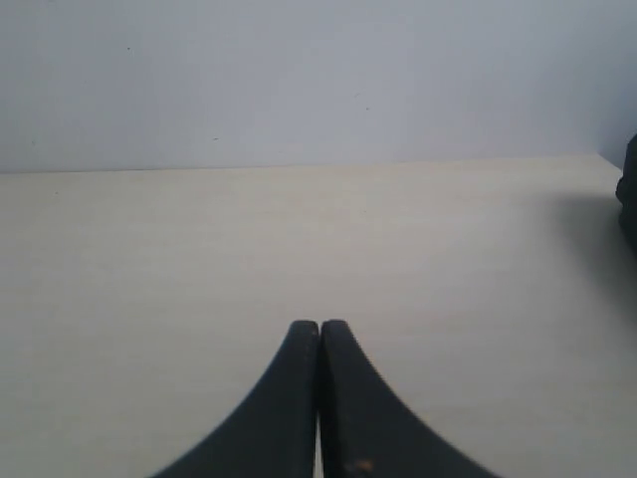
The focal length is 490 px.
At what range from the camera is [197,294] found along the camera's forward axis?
0.448 meters

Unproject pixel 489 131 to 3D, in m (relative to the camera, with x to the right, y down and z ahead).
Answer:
(0.238, -0.122, 0.679)

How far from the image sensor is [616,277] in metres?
0.454

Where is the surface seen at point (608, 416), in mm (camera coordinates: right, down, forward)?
(192, 129, 324)

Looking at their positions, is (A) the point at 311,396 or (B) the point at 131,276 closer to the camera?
(A) the point at 311,396

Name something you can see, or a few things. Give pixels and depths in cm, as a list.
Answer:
- table (150, 250): 51.5 cm

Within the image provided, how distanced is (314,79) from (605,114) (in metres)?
0.395

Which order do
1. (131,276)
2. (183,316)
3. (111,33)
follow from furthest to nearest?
(111,33) → (131,276) → (183,316)

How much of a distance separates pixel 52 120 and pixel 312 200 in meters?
0.370

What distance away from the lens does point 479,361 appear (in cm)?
36.9

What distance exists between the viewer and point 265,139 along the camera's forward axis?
0.681 metres

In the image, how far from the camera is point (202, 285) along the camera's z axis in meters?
0.460

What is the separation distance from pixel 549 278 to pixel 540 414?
6.39 inches

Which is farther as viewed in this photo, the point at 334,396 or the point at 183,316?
the point at 183,316

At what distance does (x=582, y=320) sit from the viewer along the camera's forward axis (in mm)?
405

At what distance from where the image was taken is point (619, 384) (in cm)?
34.7

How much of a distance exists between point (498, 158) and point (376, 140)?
0.580ft

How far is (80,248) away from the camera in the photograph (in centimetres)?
52.2
